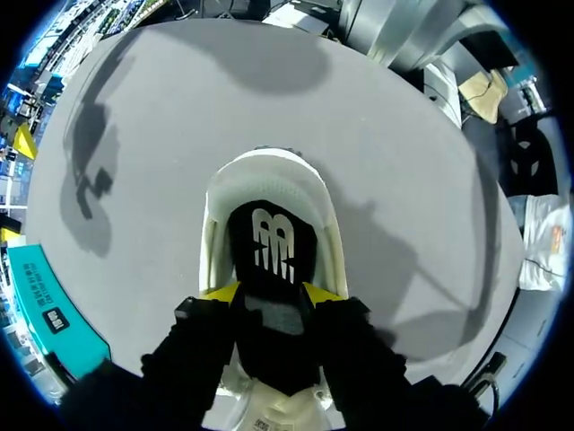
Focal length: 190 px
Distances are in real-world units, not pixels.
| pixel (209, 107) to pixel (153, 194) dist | 11.5 centimetres |
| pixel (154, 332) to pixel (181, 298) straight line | 8.5 centimetres |
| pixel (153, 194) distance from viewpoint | 17.5 centimetres |
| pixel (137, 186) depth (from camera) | 17.4 centimetres |
